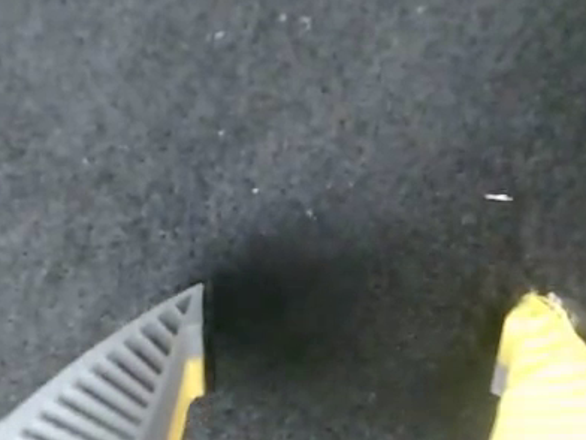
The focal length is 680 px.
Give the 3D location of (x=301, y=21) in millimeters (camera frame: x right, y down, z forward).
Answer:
(1, -30, 102)

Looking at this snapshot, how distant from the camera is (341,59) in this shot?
0.105 metres

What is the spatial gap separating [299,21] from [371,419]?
0.077 metres

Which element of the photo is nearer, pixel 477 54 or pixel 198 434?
pixel 477 54

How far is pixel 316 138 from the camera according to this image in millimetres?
110

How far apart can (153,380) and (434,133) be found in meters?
0.058

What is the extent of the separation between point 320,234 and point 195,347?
0.029 metres

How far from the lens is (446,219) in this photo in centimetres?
11.8

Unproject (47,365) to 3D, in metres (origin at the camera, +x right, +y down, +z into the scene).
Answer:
(-0.045, 0.027, 0.123)

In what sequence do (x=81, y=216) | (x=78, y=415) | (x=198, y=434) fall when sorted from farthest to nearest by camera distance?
(x=198, y=434), (x=81, y=216), (x=78, y=415)

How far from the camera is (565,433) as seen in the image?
99 millimetres

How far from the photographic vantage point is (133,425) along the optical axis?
88 mm

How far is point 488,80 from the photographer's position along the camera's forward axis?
0.109 metres

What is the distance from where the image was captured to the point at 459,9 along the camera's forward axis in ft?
0.341

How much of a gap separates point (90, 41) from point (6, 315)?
0.169ft

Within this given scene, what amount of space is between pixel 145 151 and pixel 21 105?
0.020m

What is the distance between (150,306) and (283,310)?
0.024 m

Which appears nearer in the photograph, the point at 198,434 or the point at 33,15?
the point at 33,15

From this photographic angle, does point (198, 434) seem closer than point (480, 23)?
No

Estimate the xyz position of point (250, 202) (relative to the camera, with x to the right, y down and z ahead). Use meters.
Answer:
(-0.007, -0.003, 0.114)

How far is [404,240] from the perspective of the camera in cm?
11.9

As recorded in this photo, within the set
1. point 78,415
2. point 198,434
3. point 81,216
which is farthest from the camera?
point 198,434

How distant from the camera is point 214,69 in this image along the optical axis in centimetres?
10.4
